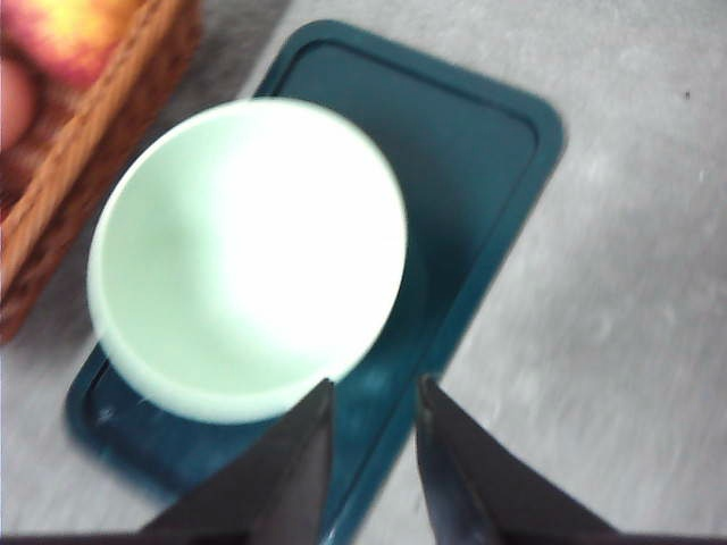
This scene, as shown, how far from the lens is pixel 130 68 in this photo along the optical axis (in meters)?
0.235

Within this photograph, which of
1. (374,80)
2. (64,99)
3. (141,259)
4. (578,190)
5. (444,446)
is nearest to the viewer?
(444,446)

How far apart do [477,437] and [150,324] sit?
0.176 meters

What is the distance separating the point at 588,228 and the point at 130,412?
0.801ft

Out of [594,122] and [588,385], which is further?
[594,122]

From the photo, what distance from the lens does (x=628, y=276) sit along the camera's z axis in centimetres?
23.8

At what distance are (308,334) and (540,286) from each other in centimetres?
11.2

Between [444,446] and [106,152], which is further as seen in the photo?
[106,152]

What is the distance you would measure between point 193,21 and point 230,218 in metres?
0.120

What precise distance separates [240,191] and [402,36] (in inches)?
4.98

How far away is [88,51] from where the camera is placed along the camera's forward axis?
24.7cm

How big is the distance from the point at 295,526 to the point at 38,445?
0.250m

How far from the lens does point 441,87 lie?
0.883 feet

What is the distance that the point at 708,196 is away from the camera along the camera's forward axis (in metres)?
0.240

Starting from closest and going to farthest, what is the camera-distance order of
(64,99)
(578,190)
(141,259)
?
(141,259), (578,190), (64,99)

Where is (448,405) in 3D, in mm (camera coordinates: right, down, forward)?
(16, 28, 108)

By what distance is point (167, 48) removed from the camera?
0.885ft

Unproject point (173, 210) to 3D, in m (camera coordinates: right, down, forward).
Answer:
(-0.092, -0.028, 0.236)

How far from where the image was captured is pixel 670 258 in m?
0.237

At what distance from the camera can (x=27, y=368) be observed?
0.919ft

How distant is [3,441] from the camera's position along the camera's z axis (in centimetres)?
27.3

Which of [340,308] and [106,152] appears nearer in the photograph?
[340,308]

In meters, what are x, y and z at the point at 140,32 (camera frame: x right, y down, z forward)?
(-0.107, -0.109, 0.236)
